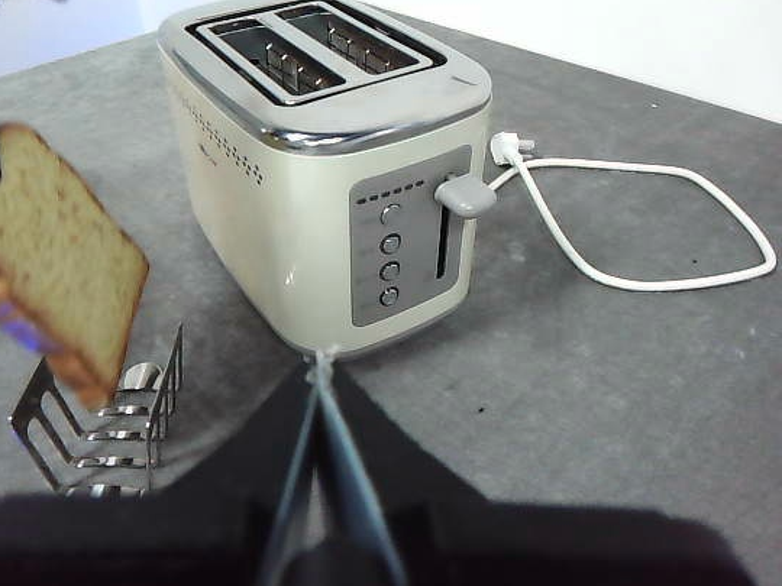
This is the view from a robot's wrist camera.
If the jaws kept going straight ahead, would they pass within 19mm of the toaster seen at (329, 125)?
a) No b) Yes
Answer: b
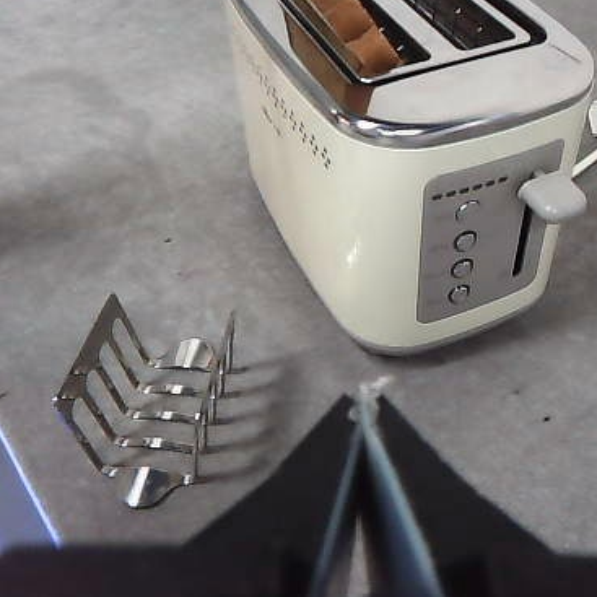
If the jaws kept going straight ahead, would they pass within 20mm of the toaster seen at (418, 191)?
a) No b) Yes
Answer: a
